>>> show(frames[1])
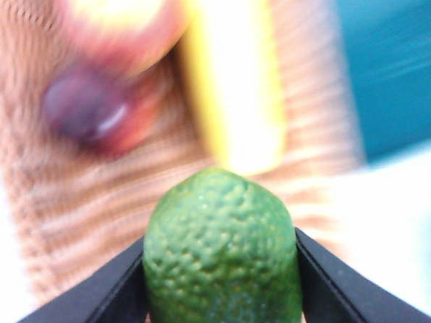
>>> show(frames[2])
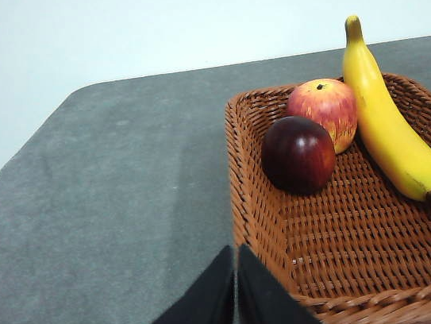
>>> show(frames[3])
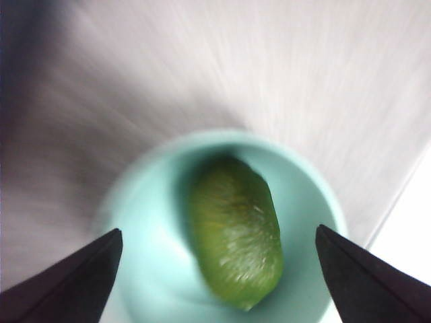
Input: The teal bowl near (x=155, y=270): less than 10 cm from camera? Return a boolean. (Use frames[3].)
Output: false
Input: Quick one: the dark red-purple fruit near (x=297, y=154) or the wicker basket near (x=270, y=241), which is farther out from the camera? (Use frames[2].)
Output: dark red-purple fruit
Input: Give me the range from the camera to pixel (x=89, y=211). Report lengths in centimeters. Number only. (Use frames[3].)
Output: 18.8
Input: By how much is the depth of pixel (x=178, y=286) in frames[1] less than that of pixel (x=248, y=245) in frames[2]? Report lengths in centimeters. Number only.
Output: 11.5
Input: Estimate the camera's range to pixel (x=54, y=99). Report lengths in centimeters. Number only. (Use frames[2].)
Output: 72.3
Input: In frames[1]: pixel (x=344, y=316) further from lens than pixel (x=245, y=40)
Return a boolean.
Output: false
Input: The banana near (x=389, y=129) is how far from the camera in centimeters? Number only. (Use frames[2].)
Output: 31.0
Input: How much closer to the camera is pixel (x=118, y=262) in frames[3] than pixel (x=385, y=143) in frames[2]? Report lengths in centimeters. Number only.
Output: 18.5
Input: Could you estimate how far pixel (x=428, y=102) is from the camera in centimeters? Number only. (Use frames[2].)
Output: 32.3
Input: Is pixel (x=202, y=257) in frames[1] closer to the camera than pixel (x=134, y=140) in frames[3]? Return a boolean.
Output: true
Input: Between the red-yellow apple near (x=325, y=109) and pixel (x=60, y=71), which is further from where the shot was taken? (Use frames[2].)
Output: pixel (x=60, y=71)
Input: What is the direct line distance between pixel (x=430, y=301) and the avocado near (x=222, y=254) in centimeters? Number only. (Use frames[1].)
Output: 29.6
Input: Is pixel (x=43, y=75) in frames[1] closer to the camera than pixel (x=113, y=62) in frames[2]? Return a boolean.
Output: true
